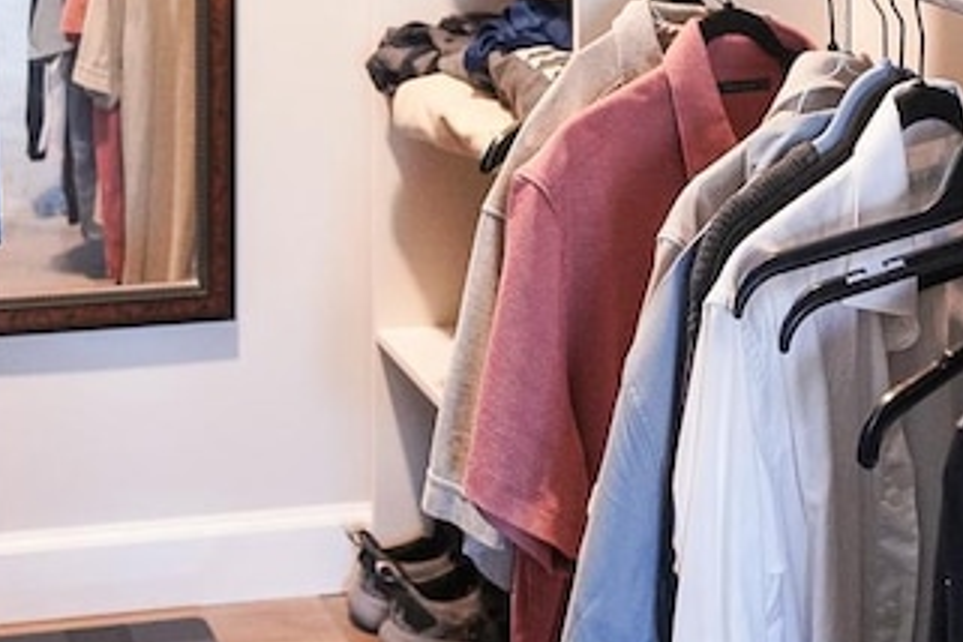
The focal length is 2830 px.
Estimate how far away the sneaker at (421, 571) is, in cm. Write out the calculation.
Edges: (348, 578), (476, 578)
Physical size across the view ~ 17.9 cm
Apparent size = 476 - 348 = 128 px
Depth = focal length * physical size / apparent size = 2830 * 17.9 / 128 = 395.8 cm
